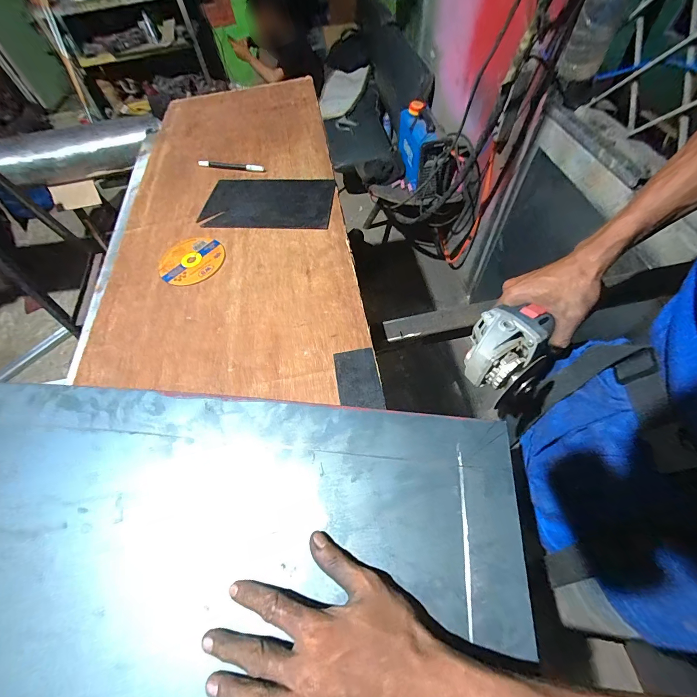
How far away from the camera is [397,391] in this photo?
1418 millimetres

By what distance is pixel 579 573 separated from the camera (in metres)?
0.358

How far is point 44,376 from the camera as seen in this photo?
167.7 cm

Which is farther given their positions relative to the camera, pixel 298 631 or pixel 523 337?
pixel 523 337

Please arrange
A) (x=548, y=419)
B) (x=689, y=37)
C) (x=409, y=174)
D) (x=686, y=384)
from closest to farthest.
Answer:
(x=686, y=384)
(x=548, y=419)
(x=689, y=37)
(x=409, y=174)

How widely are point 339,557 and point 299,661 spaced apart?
0.068 meters

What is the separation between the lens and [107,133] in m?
1.547

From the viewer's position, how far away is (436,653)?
22.2 cm

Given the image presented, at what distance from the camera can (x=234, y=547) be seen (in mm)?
298

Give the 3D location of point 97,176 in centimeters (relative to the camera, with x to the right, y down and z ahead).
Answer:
(-128.7, -88.0, 165.4)

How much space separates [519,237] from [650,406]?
1.122 meters

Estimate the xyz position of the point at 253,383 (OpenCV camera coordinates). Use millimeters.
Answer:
(-116, 42, 392)

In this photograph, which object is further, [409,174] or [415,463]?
[409,174]

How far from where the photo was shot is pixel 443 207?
1.338m

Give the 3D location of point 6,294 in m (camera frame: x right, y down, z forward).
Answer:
(-1.996, -0.314, 1.882)

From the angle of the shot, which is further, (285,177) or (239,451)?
(285,177)

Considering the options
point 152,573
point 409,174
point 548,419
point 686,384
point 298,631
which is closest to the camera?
point 298,631

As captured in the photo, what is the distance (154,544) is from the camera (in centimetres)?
30.8

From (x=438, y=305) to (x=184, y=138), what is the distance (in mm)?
1369

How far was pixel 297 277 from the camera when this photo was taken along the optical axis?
0.480m

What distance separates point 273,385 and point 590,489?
362 millimetres

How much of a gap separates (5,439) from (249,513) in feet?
1.081

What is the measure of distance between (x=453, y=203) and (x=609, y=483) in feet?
4.217
